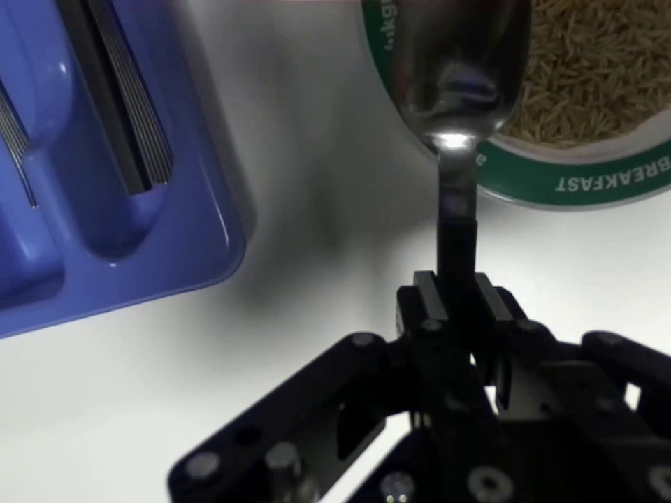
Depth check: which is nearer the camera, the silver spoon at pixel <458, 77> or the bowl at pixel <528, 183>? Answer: The silver spoon
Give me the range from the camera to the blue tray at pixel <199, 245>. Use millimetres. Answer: Approximately 205 mm
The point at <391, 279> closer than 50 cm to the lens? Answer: Yes
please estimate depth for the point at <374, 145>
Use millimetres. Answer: Approximately 230 mm
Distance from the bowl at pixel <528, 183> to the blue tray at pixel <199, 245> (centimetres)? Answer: Approximately 13.5 cm
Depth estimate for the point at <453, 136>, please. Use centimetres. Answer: Approximately 14.6 cm
